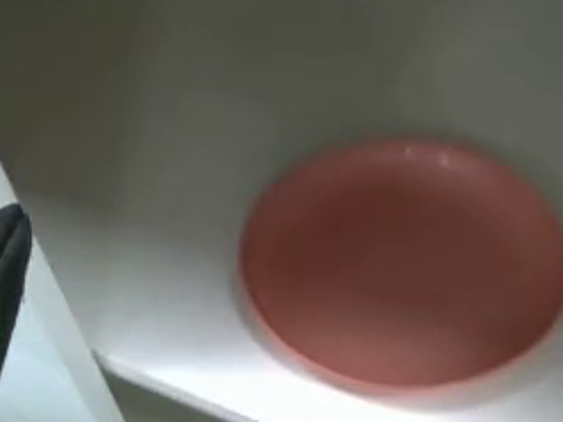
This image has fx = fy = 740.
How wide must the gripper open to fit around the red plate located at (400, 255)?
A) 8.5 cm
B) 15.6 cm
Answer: B
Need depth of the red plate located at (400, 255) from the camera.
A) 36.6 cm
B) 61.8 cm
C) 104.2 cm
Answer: A
